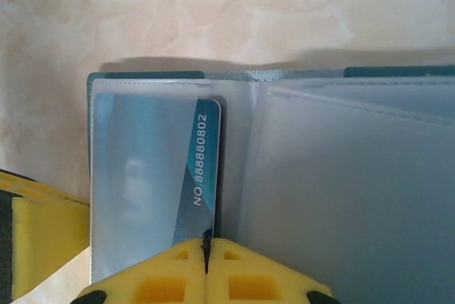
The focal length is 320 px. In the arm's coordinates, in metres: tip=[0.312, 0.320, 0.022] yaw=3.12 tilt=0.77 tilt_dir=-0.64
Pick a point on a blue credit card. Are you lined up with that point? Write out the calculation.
Blue credit card: at (204, 157)
Where the gripper would land if lowered vertically: (228, 244)
Offset right in the image ≈ -0.001 m
Offset up in the image ≈ 0.029 m
Image right, in the arm's axes = (cos(yaw), sin(yaw)) = (cos(3.12), sin(3.12)) = (-1.000, 0.022)
Image up, in the arm's axes = (-sin(yaw), cos(yaw)) = (-0.022, -1.000)
Move = offset right · image right + offset up · image up = -0.001 · (-1.000, 0.022) + 0.029 · (-0.022, -1.000) = (0.000, -0.029) m
Goal = tip + move = (0.312, 0.320) + (0.000, -0.029) = (0.312, 0.291) m
Distance to move = √(0.000² + (-0.029)²) = 0.029 m
Lined up (within 0.02 m)? 0.029 ≥ 0.02, so no
